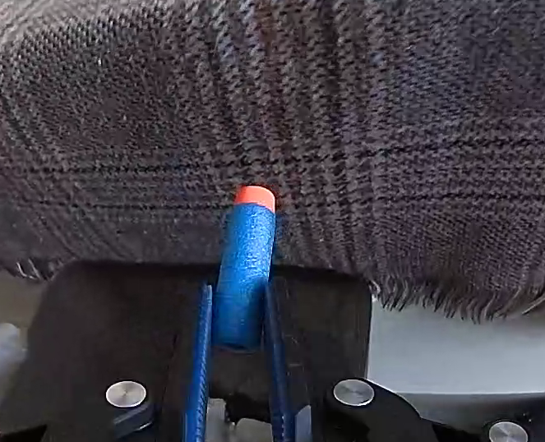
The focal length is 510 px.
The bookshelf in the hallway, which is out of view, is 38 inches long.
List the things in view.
Foam dart, gripper, plaid fringed cloth, white surface
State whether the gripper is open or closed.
Partly open, around the dart
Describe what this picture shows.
A black gripper with blue-lined fingers is around a blue foam dart with an orange tip, in front of a dark plaid cloth with a fringed edge.
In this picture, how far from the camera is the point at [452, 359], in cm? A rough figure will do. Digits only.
34
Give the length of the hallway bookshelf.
The hallway bookshelf is 38 inches long.
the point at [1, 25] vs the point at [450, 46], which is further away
point at [1, 25]
